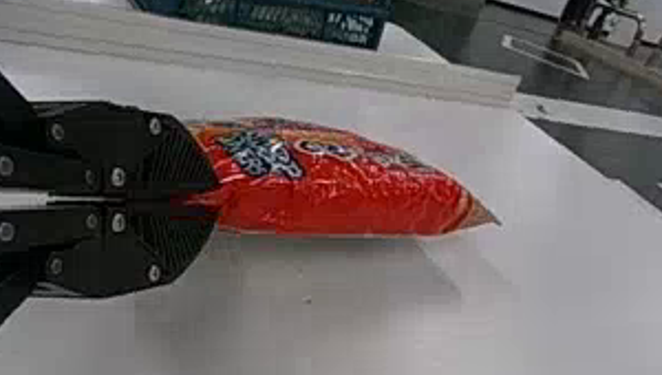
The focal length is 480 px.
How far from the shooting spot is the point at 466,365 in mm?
237

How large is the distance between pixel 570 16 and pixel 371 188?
11.725 metres

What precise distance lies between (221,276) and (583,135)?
3.597 metres

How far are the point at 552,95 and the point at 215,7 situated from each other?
4.203 metres

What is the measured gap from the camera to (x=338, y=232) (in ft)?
0.869

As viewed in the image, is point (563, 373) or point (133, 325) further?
point (563, 373)

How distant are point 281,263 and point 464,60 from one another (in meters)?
4.557

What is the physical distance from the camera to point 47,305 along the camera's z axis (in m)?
0.214

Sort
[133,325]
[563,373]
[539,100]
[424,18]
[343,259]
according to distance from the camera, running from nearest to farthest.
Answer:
[133,325], [563,373], [343,259], [539,100], [424,18]

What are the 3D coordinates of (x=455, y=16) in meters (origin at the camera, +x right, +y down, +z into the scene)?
(1.902, -2.604, 7.212)

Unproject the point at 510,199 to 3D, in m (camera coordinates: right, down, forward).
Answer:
(0.158, 0.011, 0.412)

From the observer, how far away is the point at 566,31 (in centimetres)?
839.6

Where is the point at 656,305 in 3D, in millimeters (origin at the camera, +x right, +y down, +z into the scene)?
(229, 83, 319)

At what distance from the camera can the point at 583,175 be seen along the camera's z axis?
50.1 cm

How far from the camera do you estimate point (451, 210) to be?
0.288 meters

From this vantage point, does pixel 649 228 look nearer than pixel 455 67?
Yes

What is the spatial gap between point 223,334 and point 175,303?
2.9 cm

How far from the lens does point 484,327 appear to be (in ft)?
0.862

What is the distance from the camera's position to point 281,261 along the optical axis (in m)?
0.274

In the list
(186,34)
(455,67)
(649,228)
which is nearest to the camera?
(649,228)

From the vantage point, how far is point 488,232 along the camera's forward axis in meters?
0.353

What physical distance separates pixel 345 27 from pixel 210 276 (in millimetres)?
486

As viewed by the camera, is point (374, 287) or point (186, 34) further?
point (186, 34)
